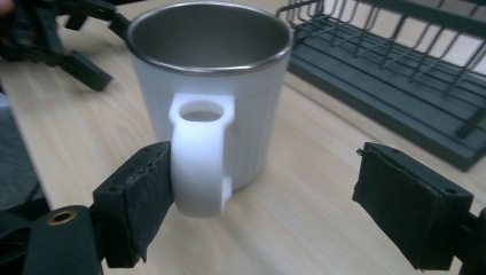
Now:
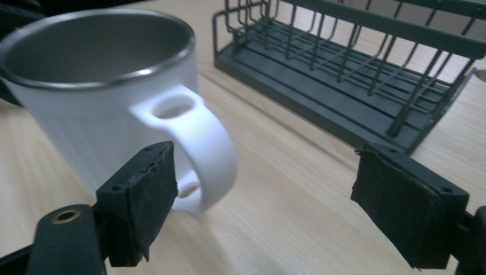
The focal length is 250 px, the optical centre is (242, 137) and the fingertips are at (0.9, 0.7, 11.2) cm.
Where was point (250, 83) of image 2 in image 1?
[308, 78]
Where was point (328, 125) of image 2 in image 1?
[392, 123]
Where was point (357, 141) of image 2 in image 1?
[422, 140]
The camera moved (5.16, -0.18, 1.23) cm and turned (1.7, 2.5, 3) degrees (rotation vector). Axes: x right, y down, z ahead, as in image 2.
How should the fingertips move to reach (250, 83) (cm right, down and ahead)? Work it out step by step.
Same point in image 1: (308, 78)
Lens distortion: small
Corrected for the turn = (308, 78) rotated by (-1.7, -2.5, -3) degrees = (293, 83)
Disparity in x = 293 - 250 = 43 px
Pixels from centre = 293 - 242 = 51 px
Depth = (focal length × move right - pixels from centre × move ahead) / disparity = (250 × 5.16 - 51 × 1.23) / 43 = (1290 - 62.73) / 43 = 1227.27 / 43 = 28.5 cm
Right of the camera = (x - centre x) × depth / focal length = (250 - 242) × 28.5 / 250 = 0.9 cm
Down from the camera = (y - centre y) × depth / focal length = (83 - 137) × 28.5 / 250 = -6.2 cm
Offset = (right, down, depth) - fingertips = (0.9, -6.2, 28.5) - (0.9, 0.7, 11.2) = (0.0, -6.9, 17.3) cm
Between the fingers? no
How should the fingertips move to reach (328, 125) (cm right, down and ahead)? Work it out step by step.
Same point in image 1: (392, 123)
Lens distortion: small
Corrected for the turn = (392, 123) rotated by (-1.7, -2.5, -3) degrees = (377, 123)
Disparity in x = 377 - 328 = 49 px
Pixels from centre = 377 - 242 = 135 px
Depth = (focal length × move right - pixels from centre × move ahead) / disparity = (250 × 5.16 - 135 × 1.23) / 49 = (1290 - 166.05) / 49 = 1123.95 / 49 = 22.9 cm
Right of the camera = (x - centre x) × depth / focal length = (328 - 242) × 22.9 / 250 = 7.9 cm
Down from the camera = (y - centre y) × depth / focal length = (125 - 137) × 22.9 / 250 = -1.1 cm
Offset = (right, down, depth) - fingertips = (7.9, -1.1, 22.9) - (0.9, 0.7, 11.2) = (7.0, -1.8, 11.7) cm
Between the fingers? no
